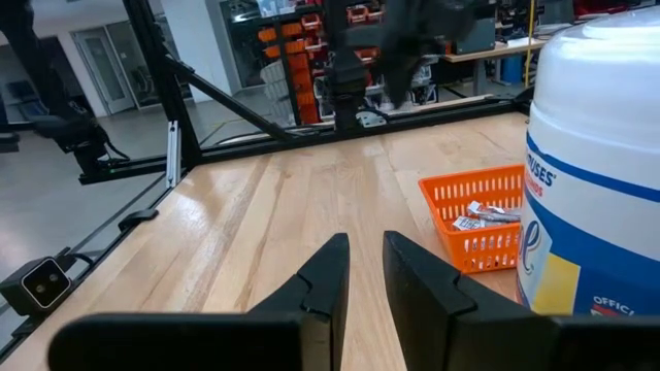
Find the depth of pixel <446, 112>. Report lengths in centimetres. It's about 73cm away.
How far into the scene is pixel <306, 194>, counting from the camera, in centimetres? I'd estimate 53cm.
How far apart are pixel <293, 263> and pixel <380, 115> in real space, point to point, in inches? Around 19in, point to point.
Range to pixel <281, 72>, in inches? Its depth is about 121in.
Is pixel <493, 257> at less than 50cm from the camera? yep
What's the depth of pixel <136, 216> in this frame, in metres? That's 0.55m.
